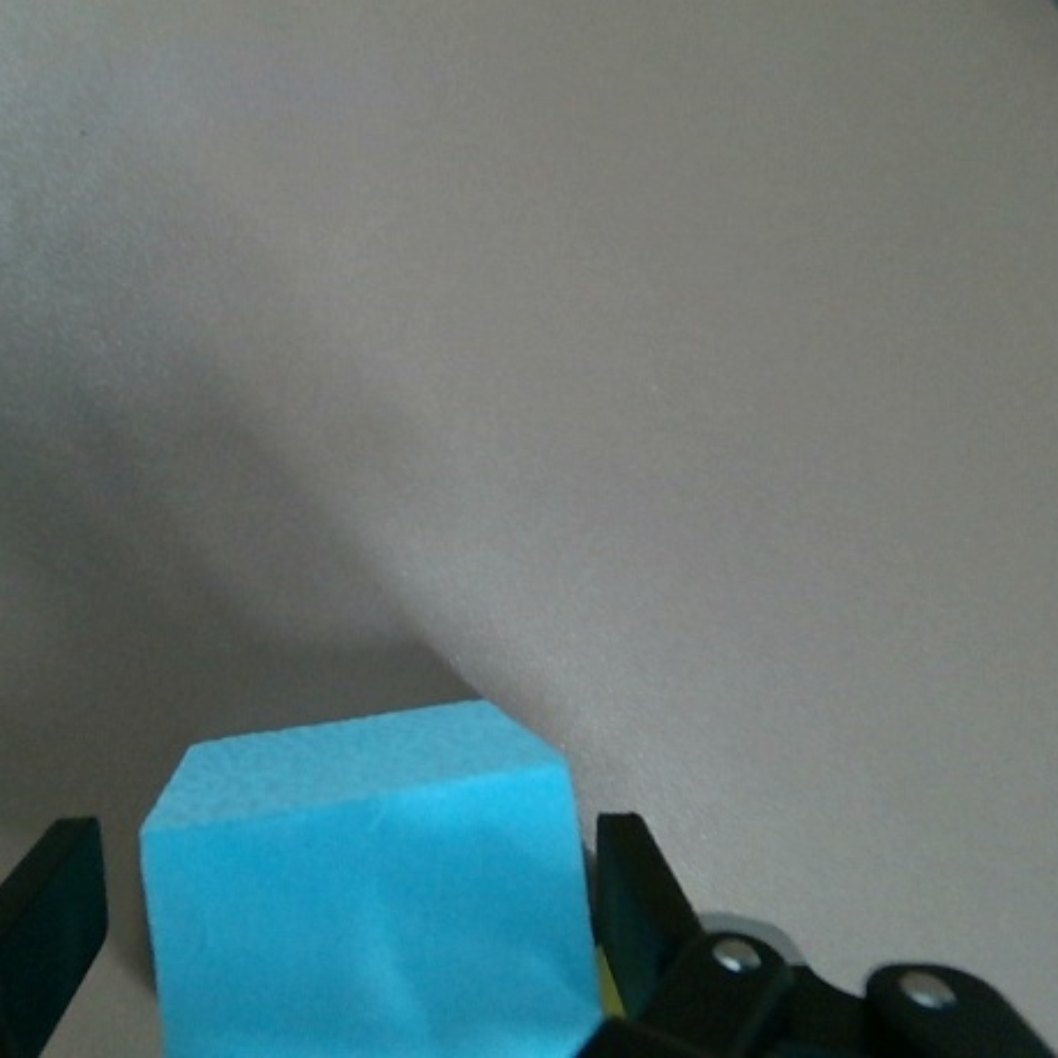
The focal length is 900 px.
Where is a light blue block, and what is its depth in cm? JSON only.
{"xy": [367, 883], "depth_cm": 11.7}
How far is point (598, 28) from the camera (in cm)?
19.6
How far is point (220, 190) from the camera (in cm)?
18.3
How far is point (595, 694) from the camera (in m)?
0.186
